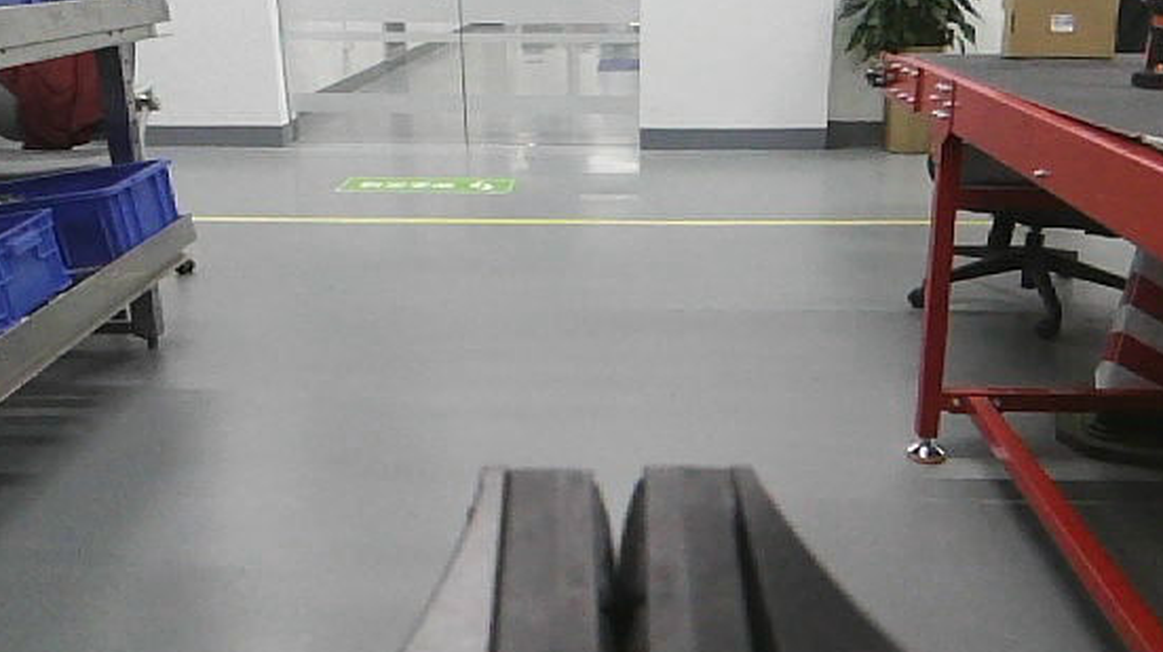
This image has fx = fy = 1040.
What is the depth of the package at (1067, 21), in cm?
223.1
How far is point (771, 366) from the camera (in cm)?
253.4
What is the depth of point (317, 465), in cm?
210.0
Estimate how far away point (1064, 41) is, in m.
2.291
